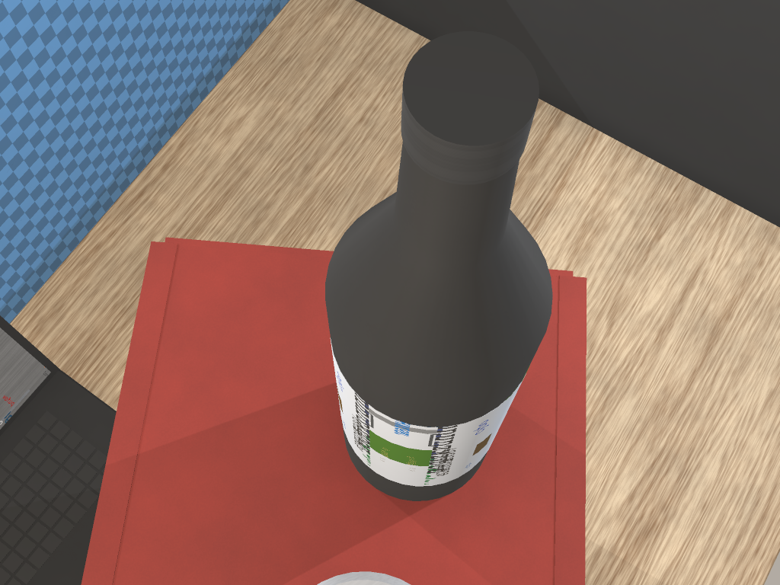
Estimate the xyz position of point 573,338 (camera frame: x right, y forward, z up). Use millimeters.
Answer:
(99, 502, -25)

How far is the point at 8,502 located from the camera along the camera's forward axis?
3.283ft

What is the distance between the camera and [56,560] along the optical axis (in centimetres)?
97.8

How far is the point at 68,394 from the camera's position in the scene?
41.22 inches

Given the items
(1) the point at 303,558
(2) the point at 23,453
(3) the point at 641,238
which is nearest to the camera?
(1) the point at 303,558

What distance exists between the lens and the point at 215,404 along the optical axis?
0.486 m

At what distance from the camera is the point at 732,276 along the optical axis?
1126 millimetres

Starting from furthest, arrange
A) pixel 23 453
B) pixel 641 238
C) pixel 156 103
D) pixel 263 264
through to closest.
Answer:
1. pixel 156 103
2. pixel 641 238
3. pixel 23 453
4. pixel 263 264

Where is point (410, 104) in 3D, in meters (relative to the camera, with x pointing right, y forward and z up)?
(0.004, 0.202, 0.041)

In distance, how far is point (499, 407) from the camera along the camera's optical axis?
336 mm

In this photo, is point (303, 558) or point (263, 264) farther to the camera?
point (263, 264)

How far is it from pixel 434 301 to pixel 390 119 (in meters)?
0.967

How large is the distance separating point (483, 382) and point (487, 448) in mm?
132

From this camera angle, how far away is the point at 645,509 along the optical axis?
1.018m

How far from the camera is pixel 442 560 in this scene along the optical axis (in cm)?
45.7

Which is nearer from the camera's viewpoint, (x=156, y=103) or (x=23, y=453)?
(x=23, y=453)

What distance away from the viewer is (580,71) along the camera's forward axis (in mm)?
1130

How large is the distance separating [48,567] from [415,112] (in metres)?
0.916

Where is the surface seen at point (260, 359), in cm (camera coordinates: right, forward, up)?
(-6.9, 49.5, -3.6)

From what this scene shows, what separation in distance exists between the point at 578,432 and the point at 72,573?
2.262 feet

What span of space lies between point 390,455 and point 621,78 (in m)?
0.826

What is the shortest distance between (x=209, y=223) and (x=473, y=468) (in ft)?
2.529

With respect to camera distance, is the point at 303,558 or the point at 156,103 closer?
the point at 303,558
